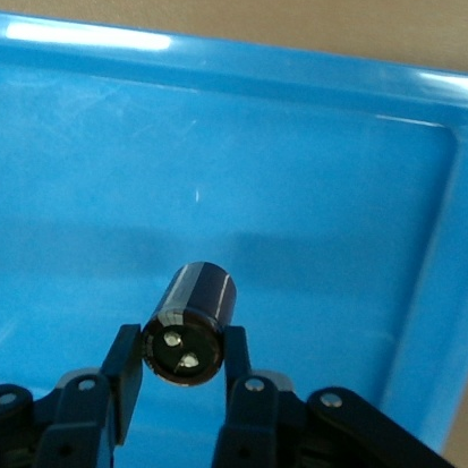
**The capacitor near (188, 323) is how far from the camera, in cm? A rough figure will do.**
Around 14 cm.

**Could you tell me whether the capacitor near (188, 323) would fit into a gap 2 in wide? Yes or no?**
Yes

